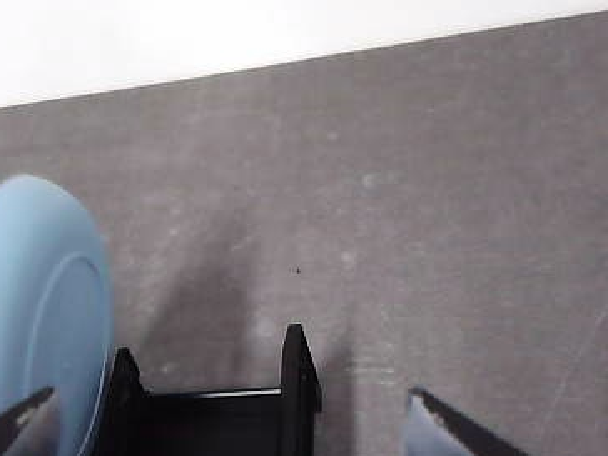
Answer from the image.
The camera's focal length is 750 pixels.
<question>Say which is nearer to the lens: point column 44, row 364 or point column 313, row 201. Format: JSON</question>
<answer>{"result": "point column 44, row 364"}</answer>
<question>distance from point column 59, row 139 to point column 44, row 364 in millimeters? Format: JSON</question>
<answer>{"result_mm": 490}</answer>
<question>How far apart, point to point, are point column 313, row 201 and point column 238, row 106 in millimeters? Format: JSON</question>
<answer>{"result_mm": 166}</answer>
